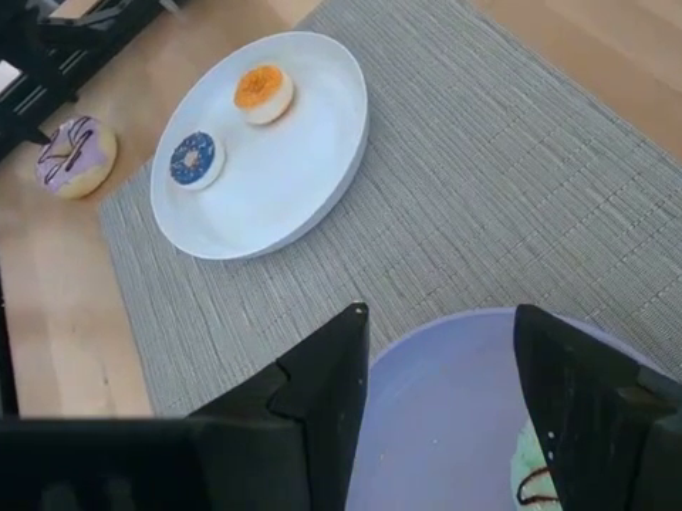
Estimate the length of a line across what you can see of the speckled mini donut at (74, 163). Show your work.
Physical size ≈ 7.8 cm
Edges: (53, 192), (102, 124)
Apparent size = √((102 − 53)² + (192 − 124)²) = 84 px
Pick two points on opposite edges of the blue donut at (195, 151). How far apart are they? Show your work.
Physical size ≈ 4.5 cm
Edges: (173, 177), (212, 138)
Apparent size = √((212 − 173)² + (177 − 138)²) = 55 px
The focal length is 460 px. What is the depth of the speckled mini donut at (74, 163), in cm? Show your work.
Distance from the camera = focal length × physical size / apparent size = 460 × 7.8 / 84 = 42.7 cm
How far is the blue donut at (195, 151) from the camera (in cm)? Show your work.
Distance from the camera = focal length × physical size / apparent size = 460 × 4.5 / 55 = 37.6 cm
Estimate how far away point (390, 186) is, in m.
0.319
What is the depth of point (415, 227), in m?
0.300
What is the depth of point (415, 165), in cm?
31.7
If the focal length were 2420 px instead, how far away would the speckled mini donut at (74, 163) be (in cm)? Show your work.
Distance from the camera = focal length × physical size / apparent size = 2420 × 7.8 / 84 = 224.7 cm
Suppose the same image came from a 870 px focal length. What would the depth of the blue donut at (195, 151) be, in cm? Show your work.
Distance from the camera = focal length × physical size / apparent size = 870 × 4.5 / 55 = 71.2 cm
